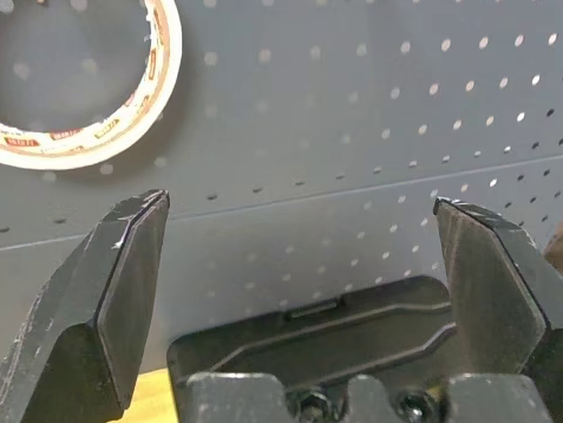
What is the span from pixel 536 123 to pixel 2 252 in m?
0.31

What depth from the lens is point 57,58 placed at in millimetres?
174

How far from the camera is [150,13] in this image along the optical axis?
0.575ft

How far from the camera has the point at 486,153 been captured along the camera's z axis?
0.30 m

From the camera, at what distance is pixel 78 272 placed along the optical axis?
8.8cm

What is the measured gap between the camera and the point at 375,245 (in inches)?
12.33

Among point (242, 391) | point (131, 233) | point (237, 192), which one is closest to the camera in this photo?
point (242, 391)

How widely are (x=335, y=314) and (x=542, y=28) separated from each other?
210 millimetres

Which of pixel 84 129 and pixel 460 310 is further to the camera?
pixel 84 129

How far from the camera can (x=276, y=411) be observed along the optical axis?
0.06 metres

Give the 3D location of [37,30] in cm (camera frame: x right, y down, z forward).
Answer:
(-9.0, -6.7, 16.6)

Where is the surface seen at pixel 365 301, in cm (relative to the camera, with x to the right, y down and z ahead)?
(5.7, 6.2, 32.9)

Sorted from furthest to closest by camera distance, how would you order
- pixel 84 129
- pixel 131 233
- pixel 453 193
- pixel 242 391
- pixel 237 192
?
pixel 453 193 > pixel 237 192 > pixel 84 129 > pixel 131 233 > pixel 242 391

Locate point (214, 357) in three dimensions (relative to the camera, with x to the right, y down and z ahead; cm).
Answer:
(-4.1, 8.7, 28.5)

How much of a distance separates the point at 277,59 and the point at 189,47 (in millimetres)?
42

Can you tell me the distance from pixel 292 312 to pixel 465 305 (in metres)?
0.21

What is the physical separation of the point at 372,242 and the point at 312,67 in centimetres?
13.4

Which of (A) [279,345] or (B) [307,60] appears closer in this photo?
(B) [307,60]

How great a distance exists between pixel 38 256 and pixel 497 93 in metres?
0.27

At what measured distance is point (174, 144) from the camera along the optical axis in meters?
0.22

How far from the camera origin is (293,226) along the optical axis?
27.7 cm

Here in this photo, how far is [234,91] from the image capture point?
0.702 ft

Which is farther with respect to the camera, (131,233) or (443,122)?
(443,122)
